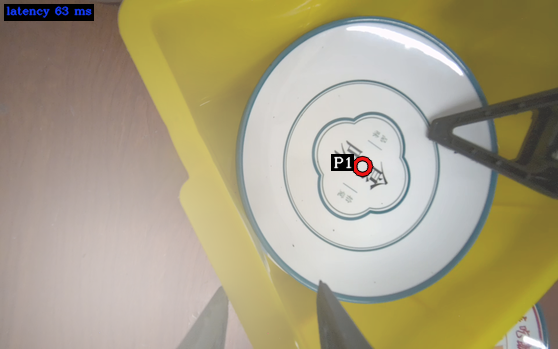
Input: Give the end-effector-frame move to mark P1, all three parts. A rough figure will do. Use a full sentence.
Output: Getting the fingertips onto mark P1 requires moving 76 mm right, 24 mm up and 90 mm forward.
